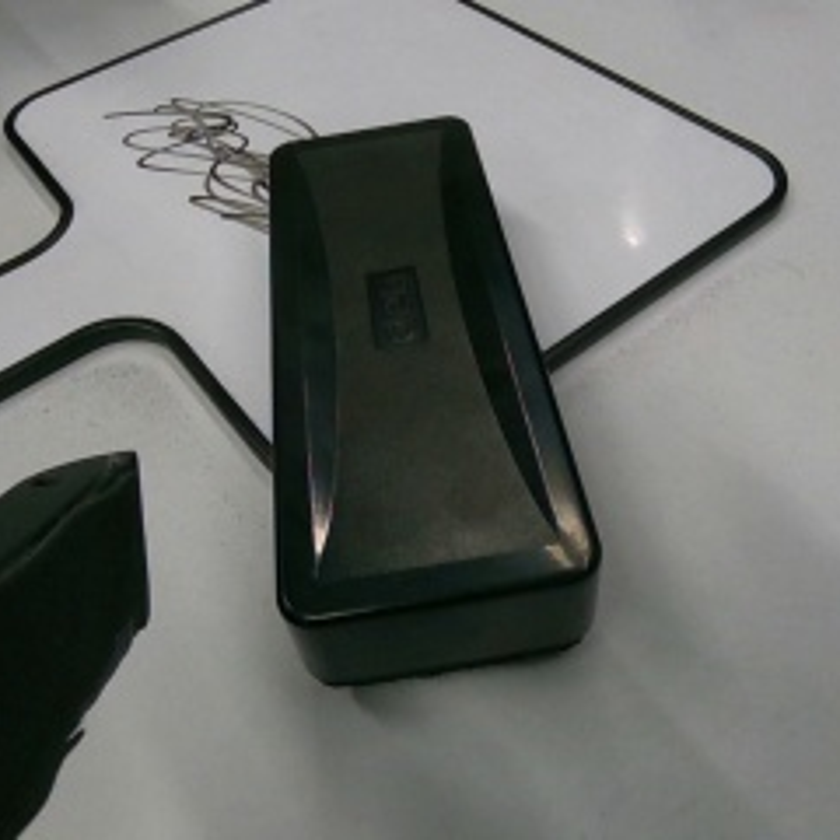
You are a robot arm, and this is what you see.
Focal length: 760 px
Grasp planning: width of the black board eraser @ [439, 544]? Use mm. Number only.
48
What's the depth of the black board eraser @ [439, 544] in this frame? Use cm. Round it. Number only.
12
